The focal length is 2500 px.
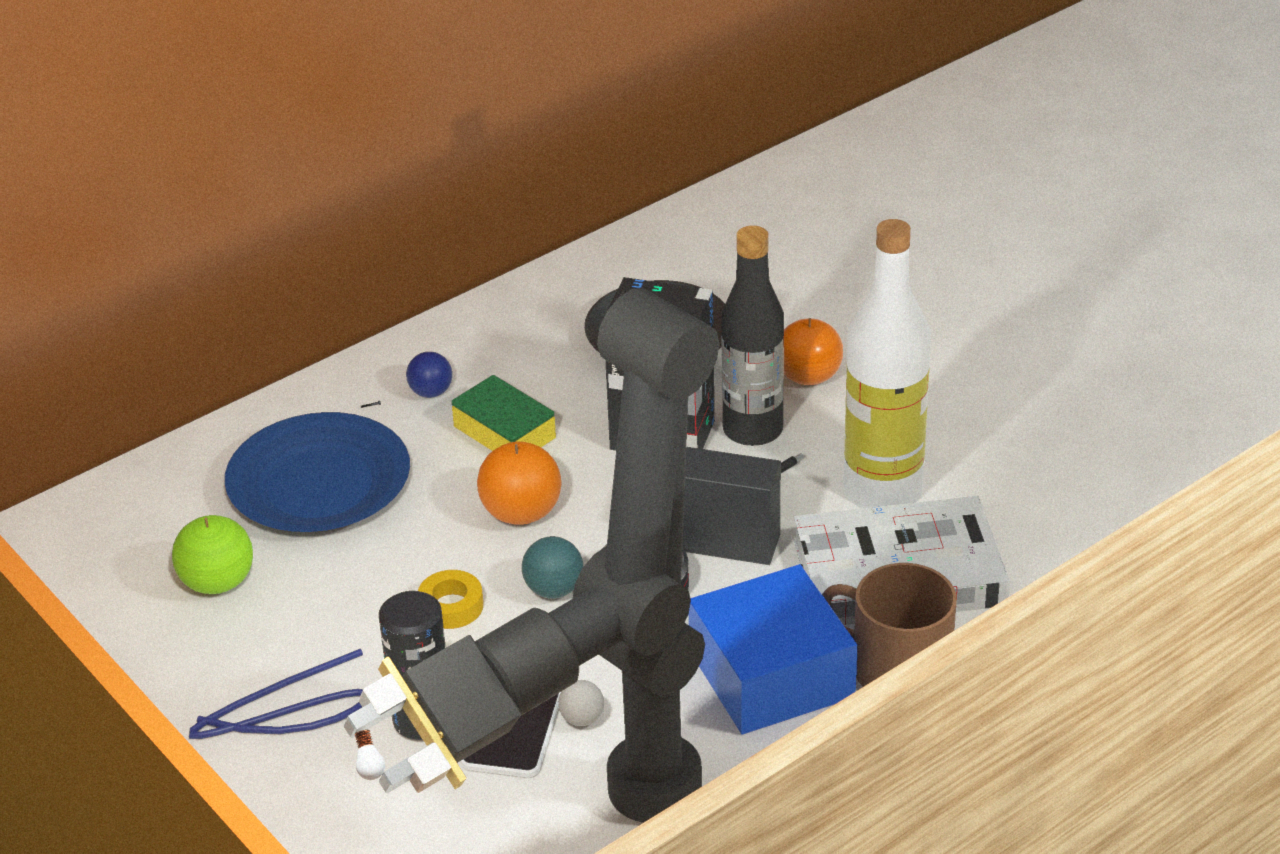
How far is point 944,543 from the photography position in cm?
229.2

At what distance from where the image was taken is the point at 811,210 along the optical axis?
9.078 feet

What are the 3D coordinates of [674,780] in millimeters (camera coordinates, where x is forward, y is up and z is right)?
(2069, -292, 29)

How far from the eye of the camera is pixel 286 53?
2497mm

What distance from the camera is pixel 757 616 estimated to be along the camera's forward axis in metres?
2.174

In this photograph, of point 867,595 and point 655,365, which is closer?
point 655,365

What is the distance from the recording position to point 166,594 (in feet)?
7.595

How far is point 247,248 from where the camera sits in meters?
2.590

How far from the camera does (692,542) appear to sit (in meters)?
2.327

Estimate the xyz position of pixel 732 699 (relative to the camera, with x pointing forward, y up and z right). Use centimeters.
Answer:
(215.1, -23.4, 7.9)

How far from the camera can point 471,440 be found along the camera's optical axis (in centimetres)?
247.5

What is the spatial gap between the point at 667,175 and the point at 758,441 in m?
0.586

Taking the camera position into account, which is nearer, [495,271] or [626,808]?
[626,808]

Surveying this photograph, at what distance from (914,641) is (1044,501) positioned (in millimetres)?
310

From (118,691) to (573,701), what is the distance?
16.97 inches

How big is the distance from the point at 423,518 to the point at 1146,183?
94.0cm

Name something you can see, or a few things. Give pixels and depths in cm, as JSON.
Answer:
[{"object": "mug", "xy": [897, 608], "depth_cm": 222.2}]

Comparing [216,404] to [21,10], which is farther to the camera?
[216,404]
